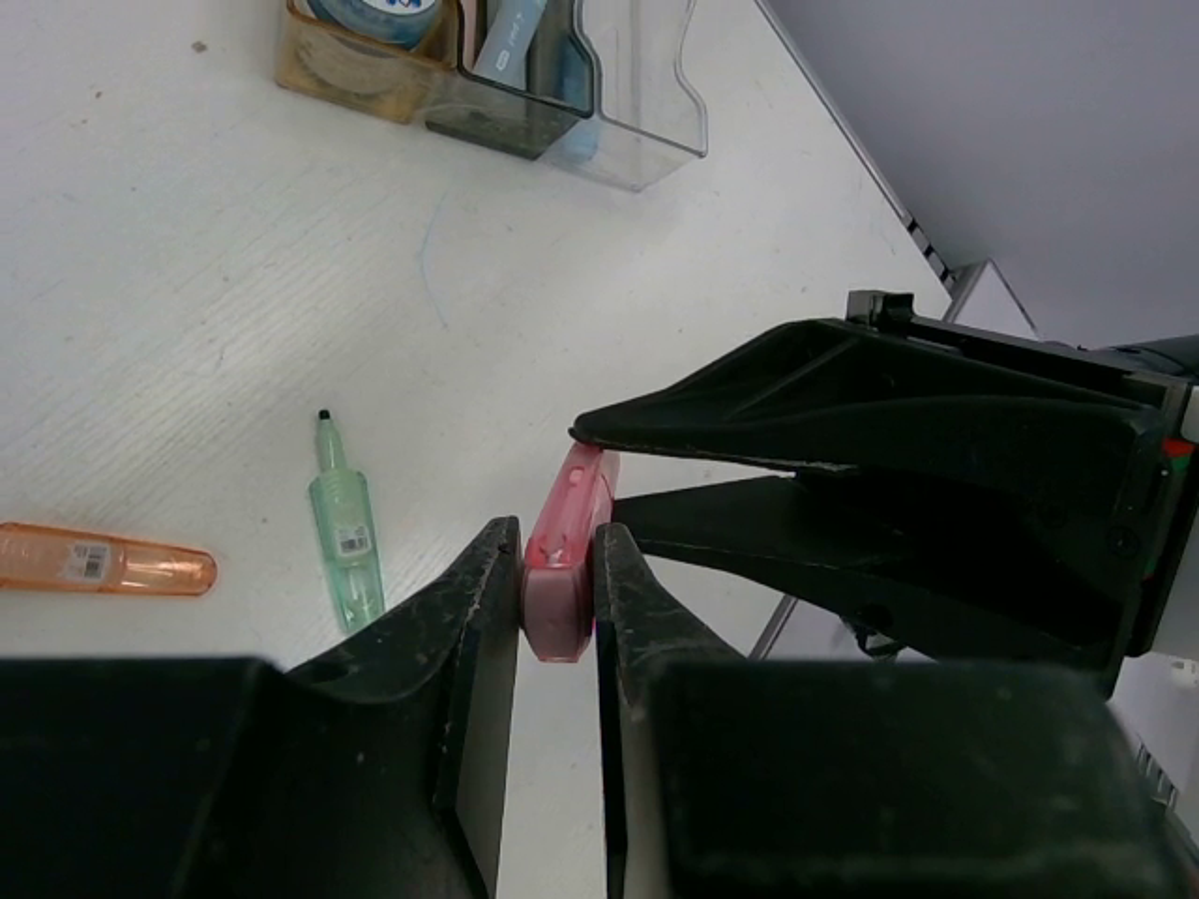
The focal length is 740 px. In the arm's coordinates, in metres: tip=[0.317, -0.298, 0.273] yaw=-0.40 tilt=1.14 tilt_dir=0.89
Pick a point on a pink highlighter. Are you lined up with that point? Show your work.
Pink highlighter: pixel (555, 598)
Where the gripper would land if it went straight down: (558, 539)
Offset right in the image ≈ -0.007 m
Offset up in the image ≈ -0.012 m
Image right, in the arm's axes = (cos(yaw), sin(yaw)) = (cos(-0.40), sin(-0.40)) = (0.921, -0.389)
Image up, in the arm's axes = (-sin(yaw), cos(yaw)) = (0.389, 0.921)
Move = offset right · image right + offset up · image up = -0.007 · (0.921, -0.389) + (-0.012) · (0.389, 0.921) = (-0.011, -0.008) m
Target = tip + move = (0.317, -0.298) + (-0.011, -0.008) = (0.306, -0.306) m
Length of the move = √((-0.011)² + (-0.008)²) = 0.014 m
Lined up (within 0.02 m)? 0.014 < 0.02, so yes
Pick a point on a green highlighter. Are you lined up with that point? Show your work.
Green highlighter: pixel (340, 487)
Where the gripper would land if it went straight down: (558, 539)
Offset right in the image ≈ 0.010 m (measured in the arm's xy plane; from this camera angle, the point appears left of the landing spot)
Offset up in the image ≈ 0.039 m
Image right, in the arm's axes = (cos(yaw), sin(yaw)) = (cos(-0.40), sin(-0.40)) = (0.921, -0.389)
Image up, in the arm's axes = (-sin(yaw), cos(yaw)) = (0.389, 0.921)
Move = offset right · image right + offset up · image up = 0.010 · (0.921, -0.389) + 0.039 · (0.389, 0.921) = (0.024, 0.032) m
Target = tip + move = (0.317, -0.298) + (0.024, 0.032) = (0.341, -0.266) m
Length of the move = √(0.024² + 0.032²) = 0.040 m
Lined up (within 0.02 m)? 0.040 ≥ 0.02, so no
